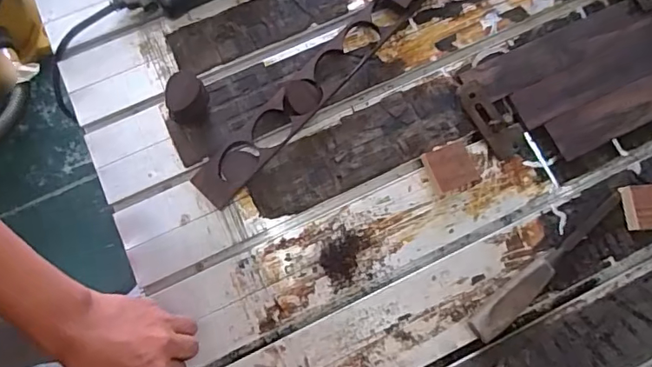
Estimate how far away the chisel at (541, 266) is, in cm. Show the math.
Endpoints: (475, 335), (620, 199)
True size ≈ 21.7 cm
Apparent size = √((620 − 475)² + (335 − 199)²) = 199 px
Focal length ≈ 490 px
Depth = focal length × true size ÷ apparent size = 490 × 21.7 ÷ 199 = 53.4 cm
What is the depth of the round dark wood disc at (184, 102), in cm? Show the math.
Endpoints: (187, 71), (187, 126)
True size ≈ 6.3 cm
Apparent size = 126 − 71 = 55 px
Depth = focal length × true size ÷ apparent size = 490 × 6.3 ÷ 55 = 56.1 cm
